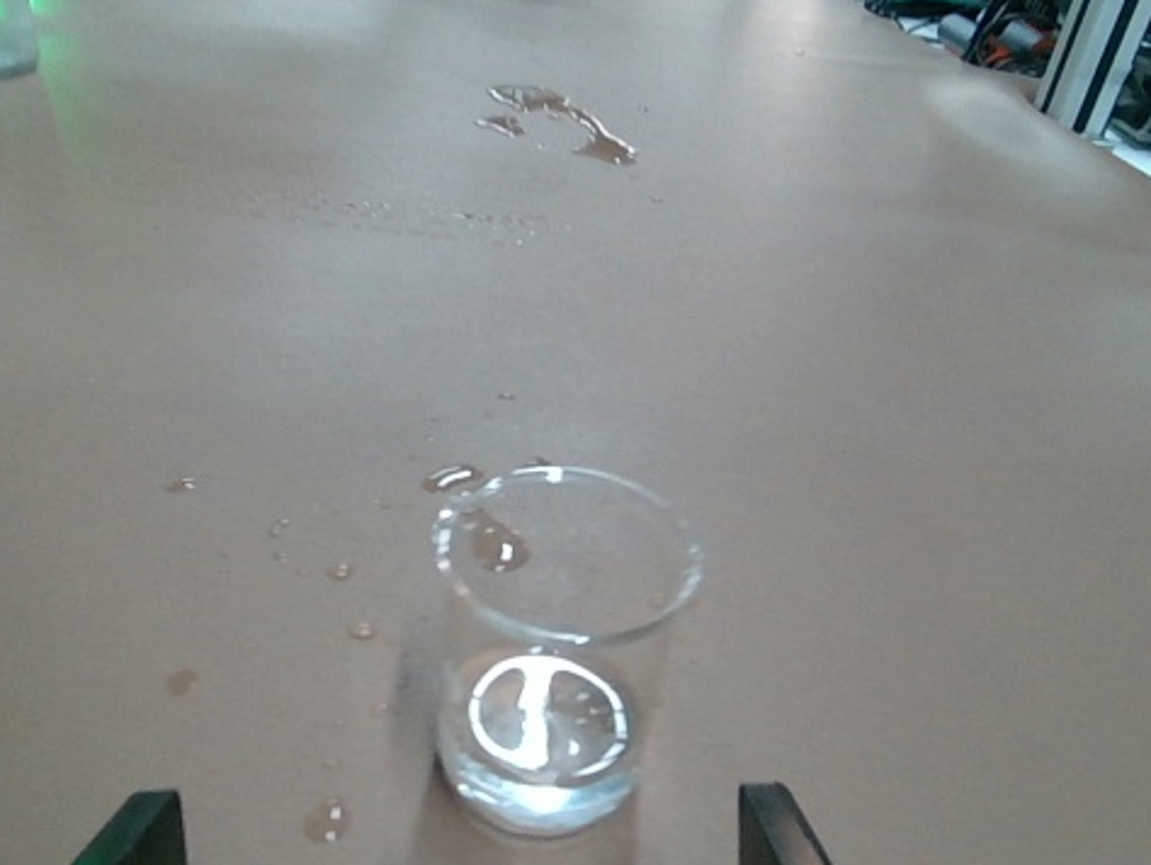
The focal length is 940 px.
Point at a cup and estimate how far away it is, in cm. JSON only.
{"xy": [579, 669], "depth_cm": 21.4}
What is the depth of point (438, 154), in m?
0.56
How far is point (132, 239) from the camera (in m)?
0.42
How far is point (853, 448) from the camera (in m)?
0.33
